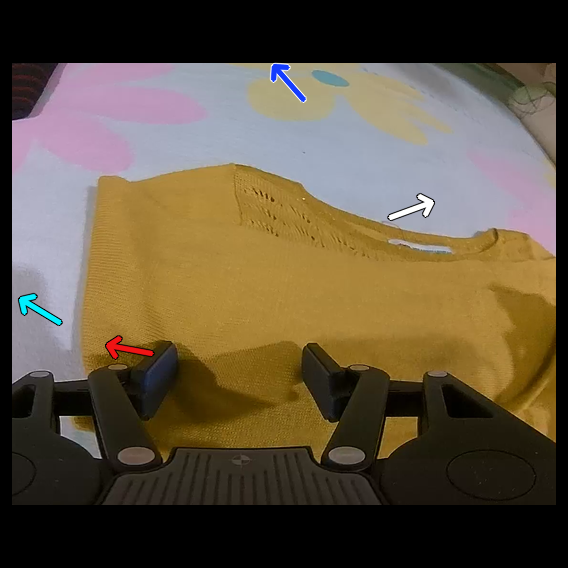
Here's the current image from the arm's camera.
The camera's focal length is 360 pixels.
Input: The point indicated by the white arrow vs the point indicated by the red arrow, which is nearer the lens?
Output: The point indicated by the red arrow, by the look of it.
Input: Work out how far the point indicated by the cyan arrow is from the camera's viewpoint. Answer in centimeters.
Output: 13.9 centimeters from the camera.
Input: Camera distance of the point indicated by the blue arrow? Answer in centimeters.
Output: The camera is 35.7 centimeters from the point indicated by the blue arrow.
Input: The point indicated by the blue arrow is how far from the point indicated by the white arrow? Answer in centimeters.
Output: Just about 23.5 centimeters.
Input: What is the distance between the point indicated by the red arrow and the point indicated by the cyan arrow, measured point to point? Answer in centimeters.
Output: 5.7 centimeters or so.
